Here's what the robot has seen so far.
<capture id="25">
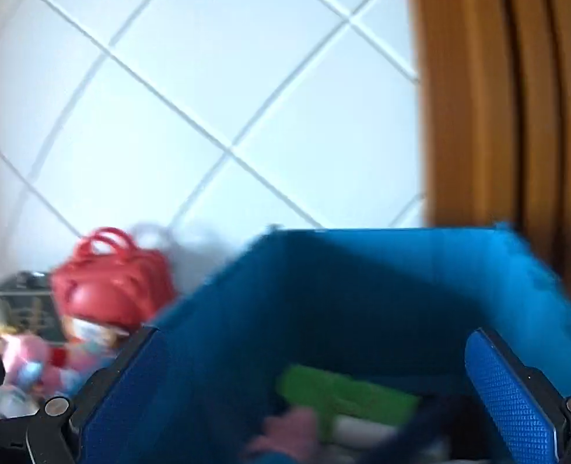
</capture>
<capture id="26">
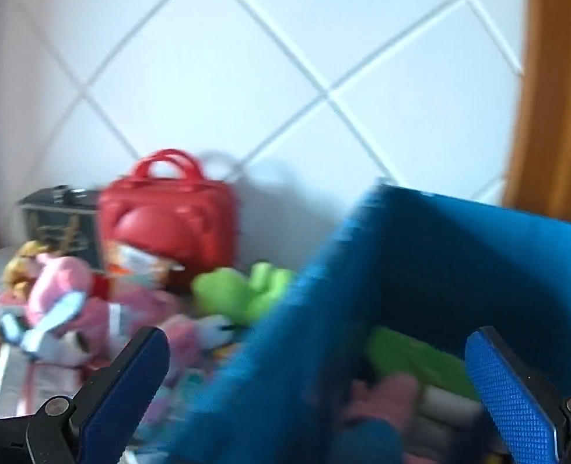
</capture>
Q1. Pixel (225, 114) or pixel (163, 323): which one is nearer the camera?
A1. pixel (163, 323)

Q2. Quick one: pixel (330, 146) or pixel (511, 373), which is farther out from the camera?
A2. pixel (330, 146)

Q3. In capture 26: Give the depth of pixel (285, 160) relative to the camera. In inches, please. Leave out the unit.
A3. 31.6

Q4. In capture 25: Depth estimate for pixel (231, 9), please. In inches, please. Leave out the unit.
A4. 28.9

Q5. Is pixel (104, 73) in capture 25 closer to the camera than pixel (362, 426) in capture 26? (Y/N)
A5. N

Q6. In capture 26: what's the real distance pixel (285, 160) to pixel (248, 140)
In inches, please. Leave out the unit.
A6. 3.7

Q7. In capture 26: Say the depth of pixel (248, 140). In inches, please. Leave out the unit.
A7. 30.5

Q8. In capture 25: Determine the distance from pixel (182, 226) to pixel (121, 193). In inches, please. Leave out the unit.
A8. 6.8

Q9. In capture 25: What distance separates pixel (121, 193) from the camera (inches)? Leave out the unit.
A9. 31.4

